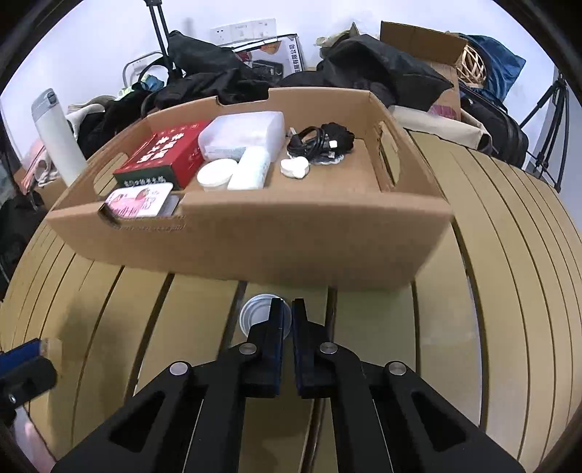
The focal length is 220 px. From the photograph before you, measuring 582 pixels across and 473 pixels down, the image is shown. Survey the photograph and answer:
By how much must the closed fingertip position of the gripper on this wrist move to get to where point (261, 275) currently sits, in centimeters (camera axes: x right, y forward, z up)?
(-1.7, 0.4, 1.9)

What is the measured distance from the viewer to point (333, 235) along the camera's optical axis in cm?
9.6

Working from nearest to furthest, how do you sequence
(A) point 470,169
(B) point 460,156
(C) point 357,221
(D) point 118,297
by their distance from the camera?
(C) point 357,221 < (D) point 118,297 < (A) point 470,169 < (B) point 460,156

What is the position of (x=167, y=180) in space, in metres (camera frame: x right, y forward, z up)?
(-0.121, 0.196, 0.067)

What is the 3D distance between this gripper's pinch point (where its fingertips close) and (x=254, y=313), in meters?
0.021

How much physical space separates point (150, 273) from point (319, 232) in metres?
0.139

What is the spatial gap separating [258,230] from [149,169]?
17.4cm

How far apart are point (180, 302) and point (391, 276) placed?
0.137 m

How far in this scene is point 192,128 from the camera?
23.7 cm

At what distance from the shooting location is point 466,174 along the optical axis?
21.1cm

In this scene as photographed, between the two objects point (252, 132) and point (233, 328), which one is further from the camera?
point (252, 132)

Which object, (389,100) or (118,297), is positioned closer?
(118,297)

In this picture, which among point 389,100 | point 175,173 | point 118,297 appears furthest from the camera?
point 389,100

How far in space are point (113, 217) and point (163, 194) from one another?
7.3 centimetres

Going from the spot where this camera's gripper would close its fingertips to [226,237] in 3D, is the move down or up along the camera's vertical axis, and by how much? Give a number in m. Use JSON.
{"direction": "up", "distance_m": 0.041}

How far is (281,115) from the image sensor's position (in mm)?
215

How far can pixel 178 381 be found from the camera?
57 mm

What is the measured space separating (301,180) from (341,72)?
24.8cm

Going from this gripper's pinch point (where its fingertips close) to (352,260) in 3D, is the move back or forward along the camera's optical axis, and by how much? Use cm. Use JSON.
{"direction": "back", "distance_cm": 2.0}

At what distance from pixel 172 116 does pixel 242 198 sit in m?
0.261

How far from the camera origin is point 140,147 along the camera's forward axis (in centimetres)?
23.0

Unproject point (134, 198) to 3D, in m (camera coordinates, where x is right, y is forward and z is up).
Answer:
(-0.151, 0.181, 0.048)

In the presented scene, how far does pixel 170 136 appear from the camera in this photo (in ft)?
0.777

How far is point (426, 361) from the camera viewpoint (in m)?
0.103

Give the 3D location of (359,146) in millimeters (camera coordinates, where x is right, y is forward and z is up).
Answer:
(84, 235, 118)

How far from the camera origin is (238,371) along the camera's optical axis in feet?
0.216

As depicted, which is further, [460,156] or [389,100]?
[389,100]
